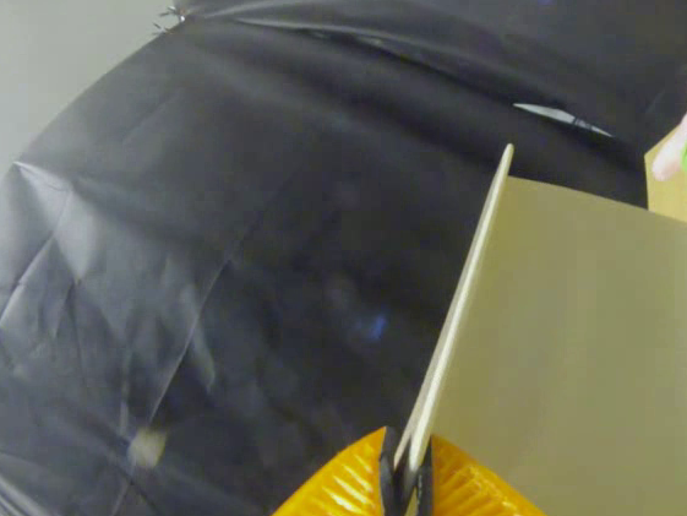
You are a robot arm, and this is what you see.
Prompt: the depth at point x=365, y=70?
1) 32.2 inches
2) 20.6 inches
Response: 1)

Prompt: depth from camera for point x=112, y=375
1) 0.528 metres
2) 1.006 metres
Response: 1)

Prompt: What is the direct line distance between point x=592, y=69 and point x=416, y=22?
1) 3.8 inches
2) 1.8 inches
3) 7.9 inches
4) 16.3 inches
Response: 4)

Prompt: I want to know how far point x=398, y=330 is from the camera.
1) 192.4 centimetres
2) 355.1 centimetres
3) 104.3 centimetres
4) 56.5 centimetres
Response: 4)

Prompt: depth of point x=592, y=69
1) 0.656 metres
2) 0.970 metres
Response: 1)

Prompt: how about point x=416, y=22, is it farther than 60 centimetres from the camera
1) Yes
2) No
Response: 1)

